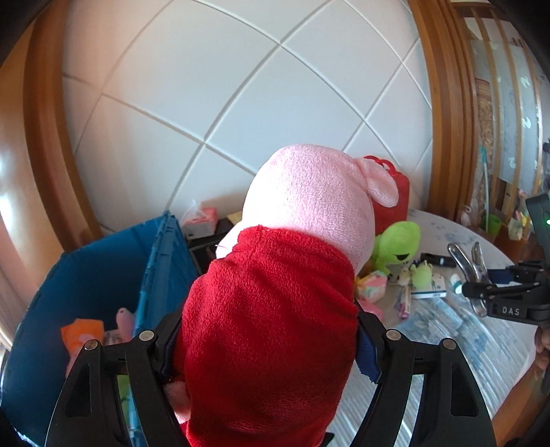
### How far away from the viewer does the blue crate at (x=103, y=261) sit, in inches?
Looking through the camera, the blue crate at (x=103, y=261) is about 18.5 inches away.

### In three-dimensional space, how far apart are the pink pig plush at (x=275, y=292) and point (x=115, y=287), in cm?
The vector from the pink pig plush at (x=275, y=292) to point (x=115, y=287) has a length of 65.5 centimeters.

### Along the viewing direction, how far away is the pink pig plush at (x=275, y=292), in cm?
From the viewpoint of this photo, the pink pig plush at (x=275, y=292) is 7.6 centimeters away.

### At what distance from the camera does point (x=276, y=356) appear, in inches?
Point (x=276, y=356) appears at a camera distance of 2.5 inches.

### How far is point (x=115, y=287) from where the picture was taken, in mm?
Point (x=115, y=287) has a depth from the camera of 504 millimeters.

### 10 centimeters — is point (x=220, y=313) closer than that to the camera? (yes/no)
Yes

